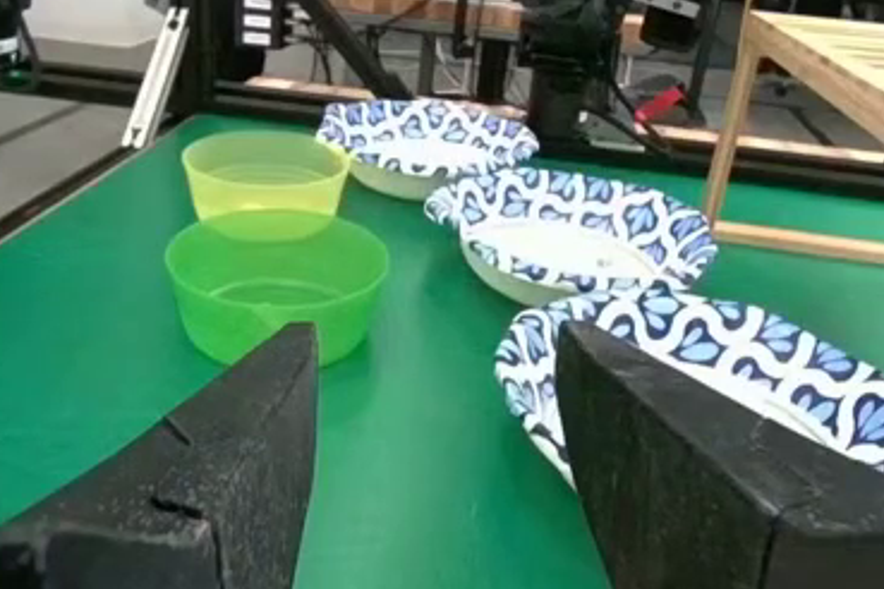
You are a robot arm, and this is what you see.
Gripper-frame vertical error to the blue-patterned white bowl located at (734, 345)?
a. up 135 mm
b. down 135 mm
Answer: b
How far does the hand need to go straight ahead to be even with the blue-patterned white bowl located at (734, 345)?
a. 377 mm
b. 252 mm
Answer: b
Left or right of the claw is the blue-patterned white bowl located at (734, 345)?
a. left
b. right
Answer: b
